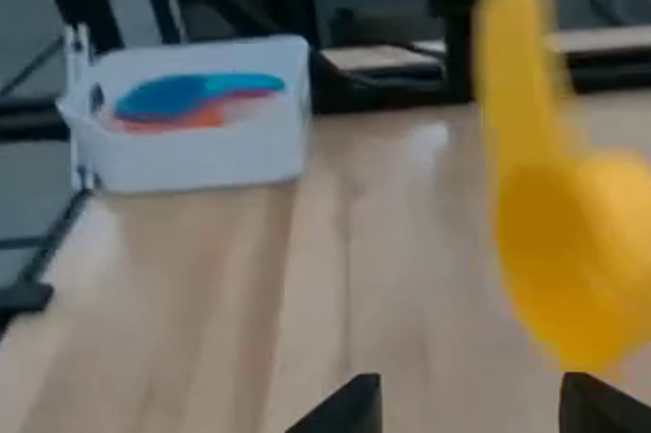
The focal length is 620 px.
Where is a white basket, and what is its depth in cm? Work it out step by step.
Position in the image: (243, 153)
Edges: (69, 127), (307, 106)
Size in pixels = √((307 − 69)² + (127 − 106)²) = 239 px
Actual size ≈ 18.8 cm
Depth = focal length × actual size / size in pixels = 620 × 18.8 / 239 = 48.8 cm
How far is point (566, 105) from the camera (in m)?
0.593
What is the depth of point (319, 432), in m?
0.080
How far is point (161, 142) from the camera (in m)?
0.480
